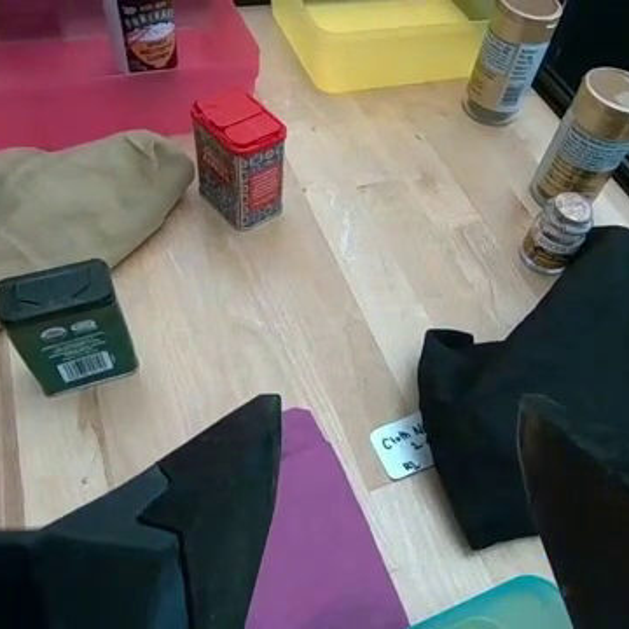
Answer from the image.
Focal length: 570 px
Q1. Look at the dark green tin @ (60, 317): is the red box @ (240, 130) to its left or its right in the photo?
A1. right

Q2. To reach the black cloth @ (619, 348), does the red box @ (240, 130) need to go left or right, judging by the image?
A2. right

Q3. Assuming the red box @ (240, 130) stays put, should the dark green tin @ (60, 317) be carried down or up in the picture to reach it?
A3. up

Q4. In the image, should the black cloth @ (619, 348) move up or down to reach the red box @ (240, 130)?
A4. up

